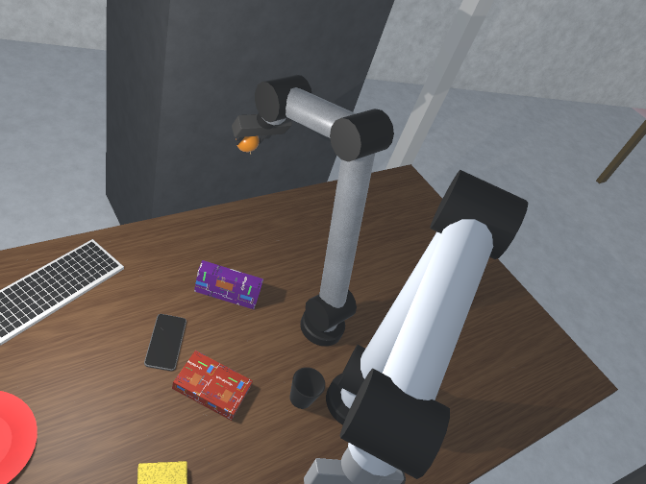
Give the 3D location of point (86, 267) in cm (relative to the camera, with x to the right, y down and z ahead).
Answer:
(-62.5, 6.8, 148.6)

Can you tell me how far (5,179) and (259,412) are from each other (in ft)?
5.914

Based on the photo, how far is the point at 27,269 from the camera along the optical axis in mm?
1451

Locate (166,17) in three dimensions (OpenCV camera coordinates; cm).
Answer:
(-42.3, -60.8, 152.9)

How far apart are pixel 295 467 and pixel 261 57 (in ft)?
3.956

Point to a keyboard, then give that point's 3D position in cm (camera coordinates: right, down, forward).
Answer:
[44, 291], at (-69.9, 12.4, 140.3)

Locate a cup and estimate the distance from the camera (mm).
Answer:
(307, 386), 1430 mm

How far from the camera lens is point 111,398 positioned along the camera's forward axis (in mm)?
1286

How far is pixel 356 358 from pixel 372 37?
3.888ft

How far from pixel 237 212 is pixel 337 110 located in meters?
0.677

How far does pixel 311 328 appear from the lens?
1.533 meters

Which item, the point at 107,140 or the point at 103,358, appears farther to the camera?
the point at 107,140

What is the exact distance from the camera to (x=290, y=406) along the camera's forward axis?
1.399m

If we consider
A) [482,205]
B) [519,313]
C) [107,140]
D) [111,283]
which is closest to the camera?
[482,205]

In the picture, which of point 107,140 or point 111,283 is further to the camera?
point 107,140

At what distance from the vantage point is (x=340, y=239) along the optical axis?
1346 mm

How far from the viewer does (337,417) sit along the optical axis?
1.394 m

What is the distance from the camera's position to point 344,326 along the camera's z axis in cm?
156.9

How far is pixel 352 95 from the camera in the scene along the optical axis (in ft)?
7.052

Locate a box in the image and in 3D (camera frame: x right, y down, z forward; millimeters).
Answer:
[228, 284], at (-252, 114, 1508)
